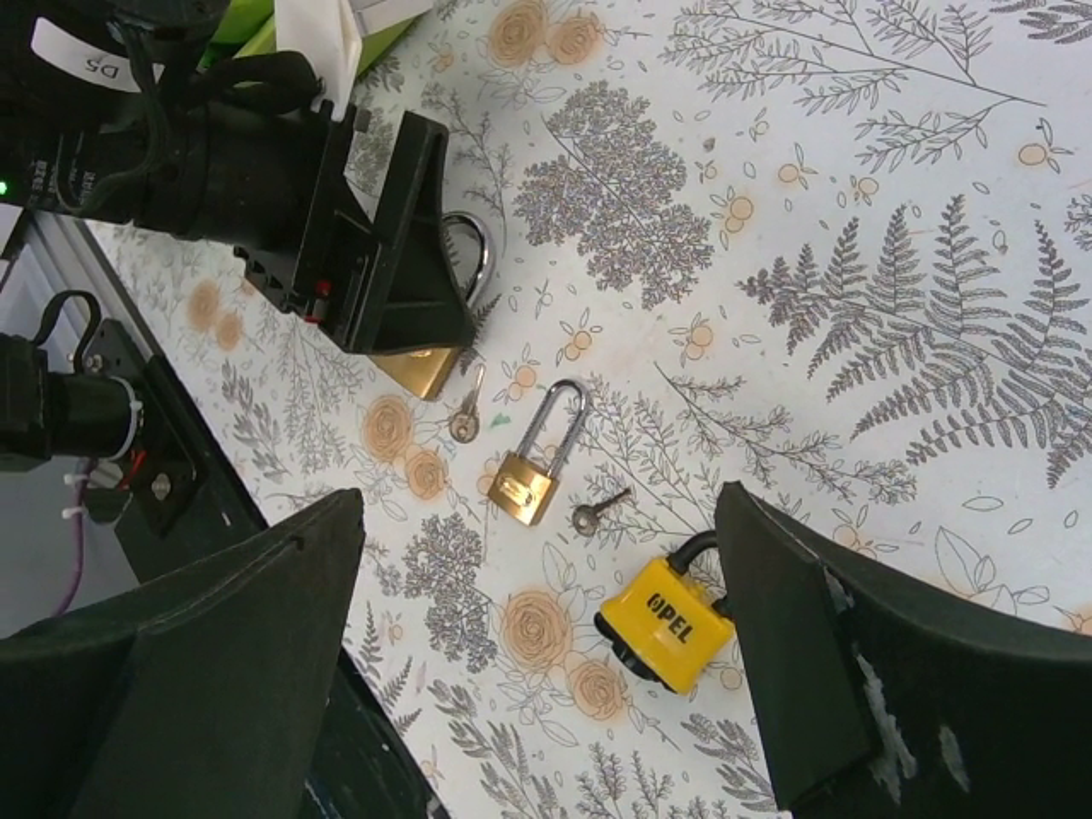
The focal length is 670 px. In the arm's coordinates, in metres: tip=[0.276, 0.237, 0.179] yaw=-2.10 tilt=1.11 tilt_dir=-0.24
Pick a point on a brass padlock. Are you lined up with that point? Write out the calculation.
Brass padlock: at (524, 487)
Going straight down, the gripper lands at: (734, 512)
Offset right in the picture ≈ -0.099 m
Offset up in the picture ≈ 0.013 m
Picture right, in the arm's axes = (cos(yaw), sin(yaw)) = (cos(-2.10), sin(-2.10)) = (-0.505, -0.863)
Picture up, in the arm's axes = (-sin(yaw), cos(yaw)) = (0.863, -0.505)
Move = offset right × picture right + offset up × picture up = -0.099 × (-0.505, -0.863) + 0.013 × (0.863, -0.505) = (0.061, 0.079) m
New position = tip + move = (0.276, 0.237) + (0.061, 0.079) = (0.337, 0.316) m
Distance to move = √(0.061² + 0.079²) = 0.100 m
Lined up (within 0.02 m)? 0.100 ≥ 0.02, so no
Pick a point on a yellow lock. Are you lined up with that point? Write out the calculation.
Yellow lock: at (666, 627)
Going straight down, the gripper lands at: (734, 512)
Offset right in the picture ≈ -0.022 m
Offset up in the picture ≈ -0.047 m
Picture right, in the arm's axes = (cos(yaw), sin(yaw)) = (cos(-2.10), sin(-2.10)) = (-0.505, -0.863)
Picture up, in the arm's axes = (-sin(yaw), cos(yaw)) = (0.863, -0.505)
Move = offset right × picture right + offset up × picture up = -0.022 × (-0.505, -0.863) + (-0.047) × (0.863, -0.505) = (-0.029, 0.043) m
New position = tip + move = (0.276, 0.237) + (-0.029, 0.043) = (0.247, 0.280) m
Distance to move = √((-0.029)² + 0.043²) = 0.052 m
Lined up (within 0.02 m)? 0.052 ≥ 0.02, so no
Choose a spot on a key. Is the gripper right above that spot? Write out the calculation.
Key: at (586, 516)
Going straight down, the gripper lands at: (734, 512)
Offset right in the picture ≈ -0.072 m
Offset up in the picture ≈ -0.002 m
Picture right, in the arm's axes = (cos(yaw), sin(yaw)) = (cos(-2.10), sin(-2.10)) = (-0.505, -0.863)
Picture up, in the arm's axes = (-sin(yaw), cos(yaw)) = (0.863, -0.505)
Move = offset right × picture right + offset up × picture up = -0.072 × (-0.505, -0.863) + (-0.002) × (0.863, -0.505) = (0.035, 0.063) m
New position = tip + move = (0.276, 0.237) + (0.035, 0.063) = (0.311, 0.300) m
Distance to move = √(0.035² + 0.063²) = 0.072 m
Lined up (within 0.02 m)? 0.072 ≥ 0.02, so no
